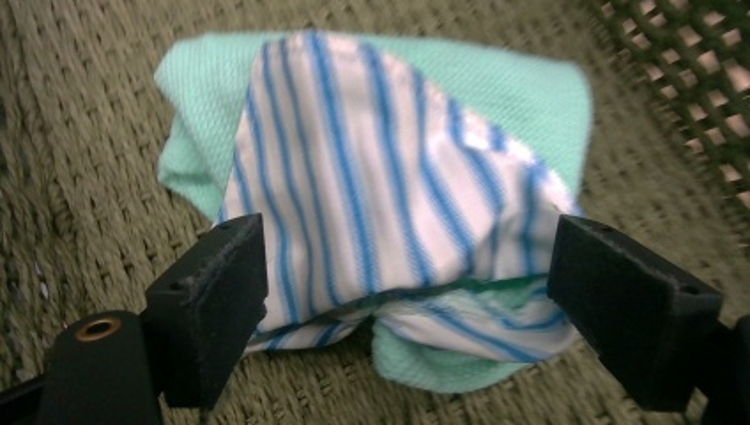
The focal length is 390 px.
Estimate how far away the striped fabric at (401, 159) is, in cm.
11.7
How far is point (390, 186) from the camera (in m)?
0.111
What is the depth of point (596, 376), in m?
0.147
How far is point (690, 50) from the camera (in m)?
0.146
